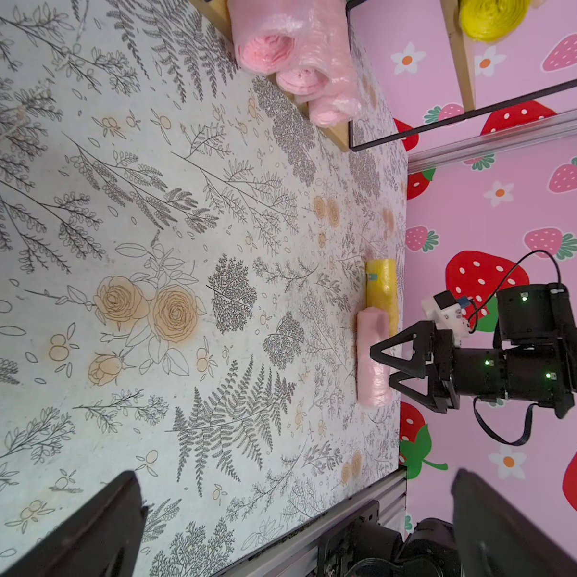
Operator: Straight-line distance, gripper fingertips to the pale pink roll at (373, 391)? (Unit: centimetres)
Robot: From the fingertips, the distance to the pale pink roll at (373, 391) comes to 41.0 cm.
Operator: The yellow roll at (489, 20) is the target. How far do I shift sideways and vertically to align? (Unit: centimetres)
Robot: Before approaching the yellow roll at (489, 20), the arm must first move 14.4 cm right and 15.5 cm up.
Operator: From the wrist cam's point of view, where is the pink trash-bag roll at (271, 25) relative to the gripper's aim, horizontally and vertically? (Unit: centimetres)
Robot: Relative to where the gripper currently aims, the pink trash-bag roll at (271, 25) lies 2.5 cm left and 15.4 cm up.
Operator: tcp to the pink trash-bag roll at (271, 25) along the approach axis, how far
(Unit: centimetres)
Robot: In the gripper's forward direction, the gap from the tips to the pink trash-bag roll at (271, 25) measures 25.5 cm.
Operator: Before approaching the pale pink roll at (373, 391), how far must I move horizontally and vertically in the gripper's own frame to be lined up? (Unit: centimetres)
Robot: To line the gripper up with the pale pink roll at (373, 391) in its own frame, it should move 10.6 cm right and 24.6 cm down.
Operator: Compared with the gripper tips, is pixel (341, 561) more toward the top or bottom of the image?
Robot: Pixel (341, 561) is nearer the bottom of the image than the gripper tips.
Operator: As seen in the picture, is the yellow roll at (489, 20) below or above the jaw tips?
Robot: In the picture, the yellow roll at (489, 20) is above the jaw tips.
